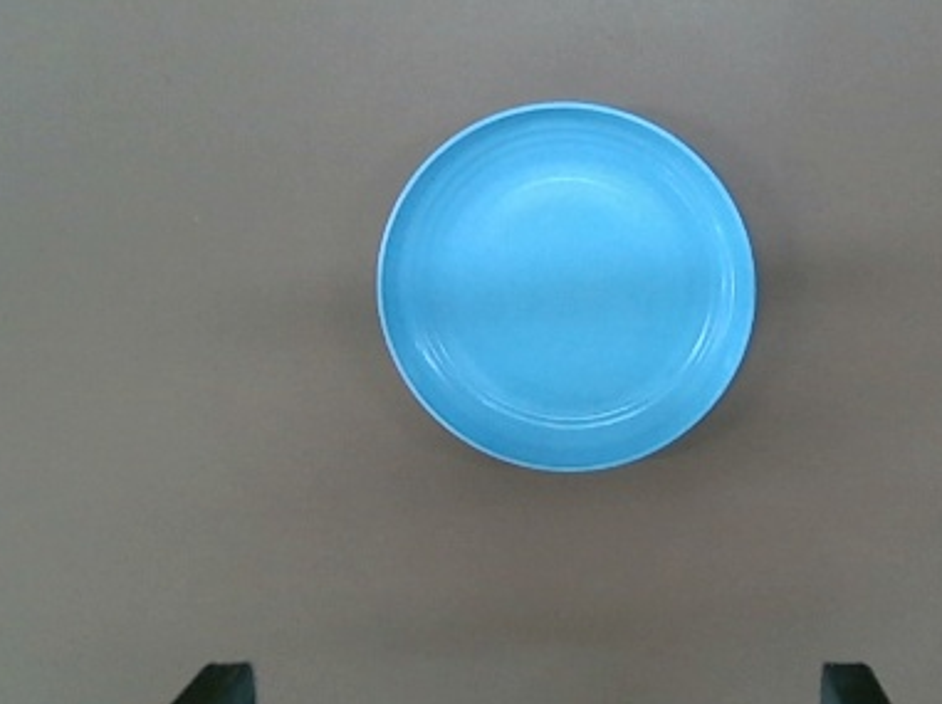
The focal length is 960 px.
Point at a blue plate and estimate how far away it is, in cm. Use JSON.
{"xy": [562, 255], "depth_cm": 51.1}
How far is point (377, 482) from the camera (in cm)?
55.0
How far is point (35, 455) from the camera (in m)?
0.551
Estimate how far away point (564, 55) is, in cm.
49.2
